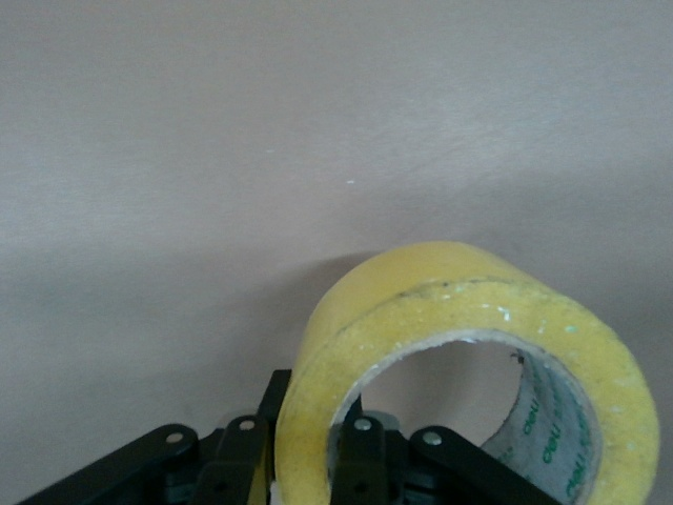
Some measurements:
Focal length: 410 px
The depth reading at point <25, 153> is 7.0 inches.
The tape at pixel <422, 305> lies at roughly 4.2 inches from the camera.
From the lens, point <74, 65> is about 7.0 inches away.
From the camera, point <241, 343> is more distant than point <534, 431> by 1.6 inches.
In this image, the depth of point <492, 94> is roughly 7.6 inches.
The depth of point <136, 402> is 7.7 inches.
